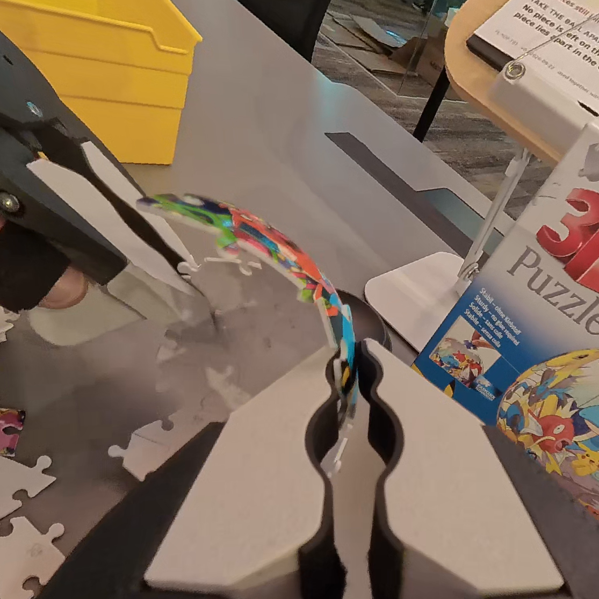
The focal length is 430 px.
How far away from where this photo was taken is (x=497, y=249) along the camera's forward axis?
20.8 cm

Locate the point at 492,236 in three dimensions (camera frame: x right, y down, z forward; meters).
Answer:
(0.247, -0.074, 0.544)

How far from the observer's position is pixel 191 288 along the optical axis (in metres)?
0.20

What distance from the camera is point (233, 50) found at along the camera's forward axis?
0.70m

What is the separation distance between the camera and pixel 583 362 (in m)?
0.20

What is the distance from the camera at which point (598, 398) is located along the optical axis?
0.20 m

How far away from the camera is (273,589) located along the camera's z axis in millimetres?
60

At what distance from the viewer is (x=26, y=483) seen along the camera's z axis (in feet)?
0.64

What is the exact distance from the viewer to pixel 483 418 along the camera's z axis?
0.793 ft

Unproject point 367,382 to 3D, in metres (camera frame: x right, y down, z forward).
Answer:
(0.020, 0.025, 0.119)

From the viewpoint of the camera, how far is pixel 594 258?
7.10 inches

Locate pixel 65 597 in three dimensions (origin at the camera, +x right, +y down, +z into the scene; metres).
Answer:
(-0.033, 0.043, 0.059)
